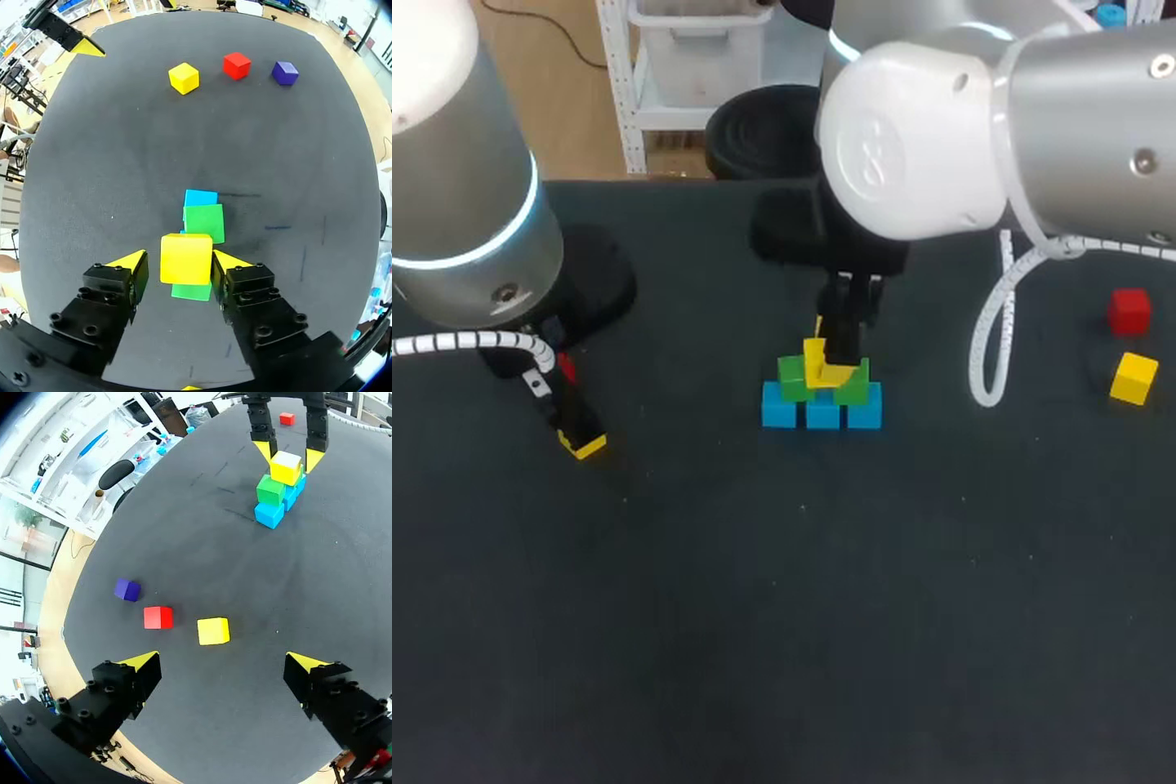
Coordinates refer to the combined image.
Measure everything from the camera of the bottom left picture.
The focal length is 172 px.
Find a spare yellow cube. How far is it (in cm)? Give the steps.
Location: (213, 630)
Opposite edges: (212, 618), (215, 644)
Apparent size = √((215 − 212)² + (644 − 618)²) = 26 px
Actual size ≈ 3.0 cm
Depth = focal length × actual size ÷ apparent size = 172 × 3.0 ÷ 26 = 19.8 cm
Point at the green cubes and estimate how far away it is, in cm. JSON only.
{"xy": [270, 489], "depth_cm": 17.6}
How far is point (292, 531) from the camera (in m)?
0.218
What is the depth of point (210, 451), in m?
0.295
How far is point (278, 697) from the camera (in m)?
0.184
